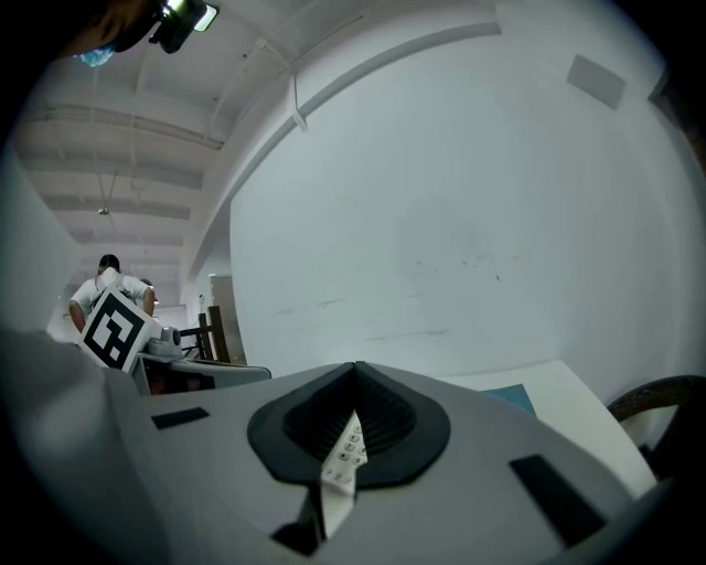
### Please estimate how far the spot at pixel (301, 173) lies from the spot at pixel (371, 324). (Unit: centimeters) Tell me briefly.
approx 80cm

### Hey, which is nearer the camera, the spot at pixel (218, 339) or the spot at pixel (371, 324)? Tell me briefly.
Closer: the spot at pixel (371, 324)

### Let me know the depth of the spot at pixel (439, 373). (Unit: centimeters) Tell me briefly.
Depth: 43cm.

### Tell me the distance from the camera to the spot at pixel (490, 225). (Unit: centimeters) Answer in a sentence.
The depth is 36cm.

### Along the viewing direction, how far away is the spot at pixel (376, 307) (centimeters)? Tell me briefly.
55cm.

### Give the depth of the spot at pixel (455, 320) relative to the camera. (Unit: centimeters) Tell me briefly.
About 42cm from the camera.

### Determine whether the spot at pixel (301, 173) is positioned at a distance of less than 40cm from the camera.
No

